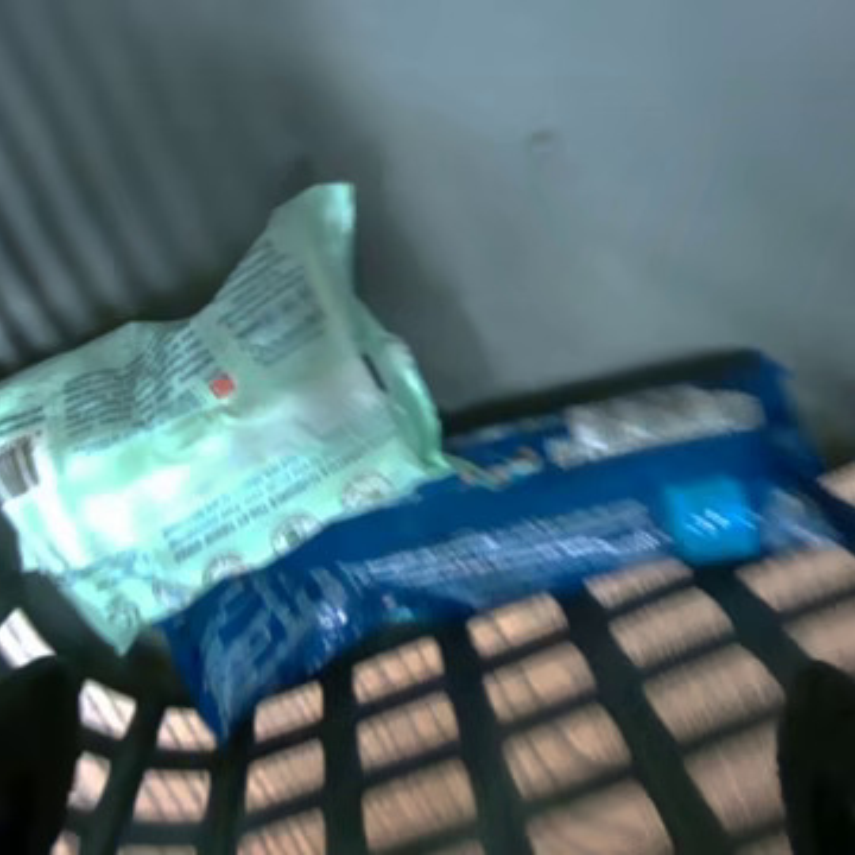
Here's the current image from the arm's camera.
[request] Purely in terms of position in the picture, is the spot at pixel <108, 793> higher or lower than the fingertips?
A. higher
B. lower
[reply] B. lower
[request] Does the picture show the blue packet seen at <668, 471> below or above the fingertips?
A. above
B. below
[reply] A. above
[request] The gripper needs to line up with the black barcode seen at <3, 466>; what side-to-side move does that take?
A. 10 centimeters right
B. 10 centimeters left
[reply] B. 10 centimeters left
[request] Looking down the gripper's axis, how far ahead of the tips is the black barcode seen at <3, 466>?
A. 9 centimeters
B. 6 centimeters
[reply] A. 9 centimeters
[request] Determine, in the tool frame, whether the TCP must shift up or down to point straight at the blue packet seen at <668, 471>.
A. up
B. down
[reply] B. down
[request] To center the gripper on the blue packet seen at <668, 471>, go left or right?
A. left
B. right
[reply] B. right
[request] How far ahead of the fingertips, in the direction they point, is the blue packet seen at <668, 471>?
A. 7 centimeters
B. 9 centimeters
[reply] B. 9 centimeters
